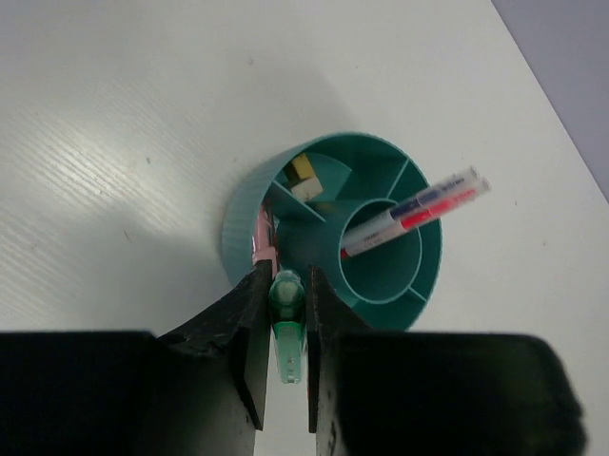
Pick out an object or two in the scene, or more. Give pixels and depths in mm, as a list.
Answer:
- teal organiser cup (243,214): 230 mm
- mint-green eraser (287,332): 122 mm

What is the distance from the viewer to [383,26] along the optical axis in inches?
14.30

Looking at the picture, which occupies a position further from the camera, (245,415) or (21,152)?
(21,152)

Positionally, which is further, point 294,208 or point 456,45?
point 456,45

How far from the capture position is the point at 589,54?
1.352ft

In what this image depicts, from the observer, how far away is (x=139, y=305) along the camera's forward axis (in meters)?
0.272

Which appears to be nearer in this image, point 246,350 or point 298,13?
point 246,350

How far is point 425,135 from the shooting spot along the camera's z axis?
39.2 centimetres

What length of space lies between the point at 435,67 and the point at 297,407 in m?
0.368

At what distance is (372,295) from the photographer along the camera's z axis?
22.9cm

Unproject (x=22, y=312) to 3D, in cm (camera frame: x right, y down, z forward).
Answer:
(-18.4, 5.3, 24.1)

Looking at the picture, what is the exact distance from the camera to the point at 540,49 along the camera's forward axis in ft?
1.440

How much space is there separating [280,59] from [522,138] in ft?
1.087

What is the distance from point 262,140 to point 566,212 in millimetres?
450

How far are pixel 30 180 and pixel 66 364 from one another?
0.265 metres

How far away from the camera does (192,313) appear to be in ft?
0.949

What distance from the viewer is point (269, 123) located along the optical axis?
0.313 m

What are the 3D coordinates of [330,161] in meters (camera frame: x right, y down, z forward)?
(0.022, -0.058, 0.309)
